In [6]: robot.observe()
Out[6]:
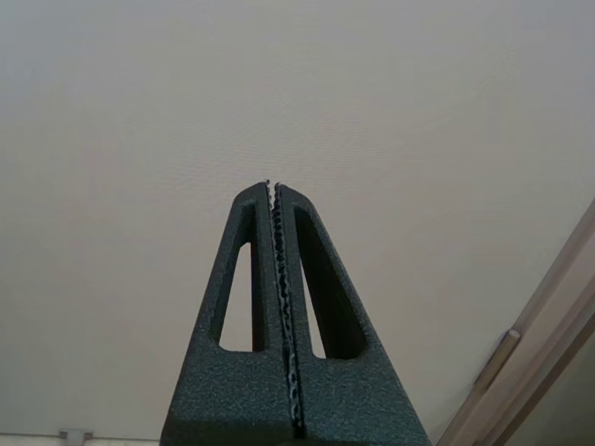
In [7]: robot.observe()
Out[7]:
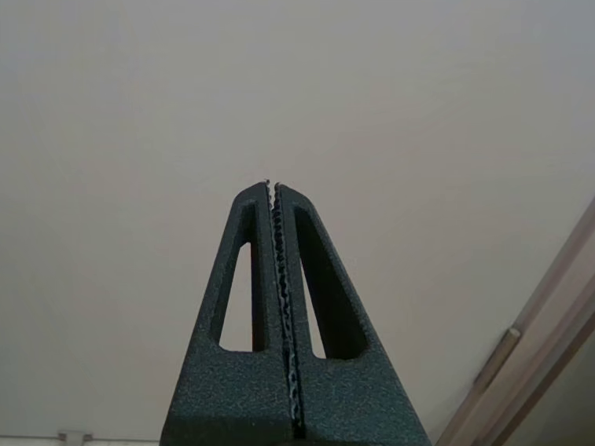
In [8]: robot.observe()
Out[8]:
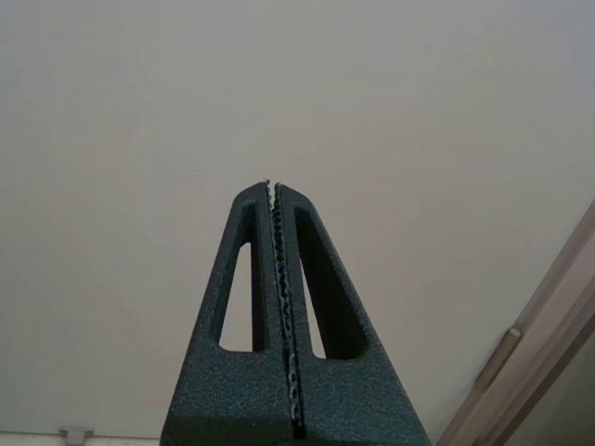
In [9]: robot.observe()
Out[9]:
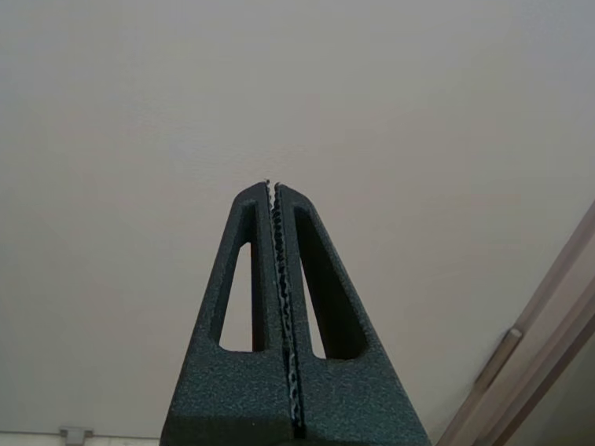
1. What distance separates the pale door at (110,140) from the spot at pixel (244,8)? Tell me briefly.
Close to 17.7 cm.
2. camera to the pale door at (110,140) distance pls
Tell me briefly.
Depth: 46.6 cm.
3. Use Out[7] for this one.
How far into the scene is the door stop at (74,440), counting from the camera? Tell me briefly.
Somewhere near 73.8 cm.
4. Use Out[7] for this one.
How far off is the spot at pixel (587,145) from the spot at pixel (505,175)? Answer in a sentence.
They're about 7.9 cm apart.
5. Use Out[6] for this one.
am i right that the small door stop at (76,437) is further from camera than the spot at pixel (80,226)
yes
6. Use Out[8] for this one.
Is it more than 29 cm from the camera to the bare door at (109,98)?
yes
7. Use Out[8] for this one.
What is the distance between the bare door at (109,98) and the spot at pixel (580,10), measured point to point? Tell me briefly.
Estimated: 41.2 cm.
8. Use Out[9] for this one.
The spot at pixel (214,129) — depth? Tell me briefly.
About 47.4 cm from the camera.
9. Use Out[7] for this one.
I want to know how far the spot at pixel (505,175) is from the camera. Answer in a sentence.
The camera is 54.6 cm from the spot at pixel (505,175).
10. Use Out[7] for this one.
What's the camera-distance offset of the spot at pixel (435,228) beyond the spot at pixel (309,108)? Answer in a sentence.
The spot at pixel (435,228) is 10.2 cm farther back.
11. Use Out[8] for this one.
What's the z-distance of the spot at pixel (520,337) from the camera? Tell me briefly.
68.2 cm or so.
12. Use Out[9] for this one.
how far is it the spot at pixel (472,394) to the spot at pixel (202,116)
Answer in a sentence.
That's roughly 58.1 cm.
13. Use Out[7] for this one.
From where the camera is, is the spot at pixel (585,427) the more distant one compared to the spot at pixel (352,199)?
yes
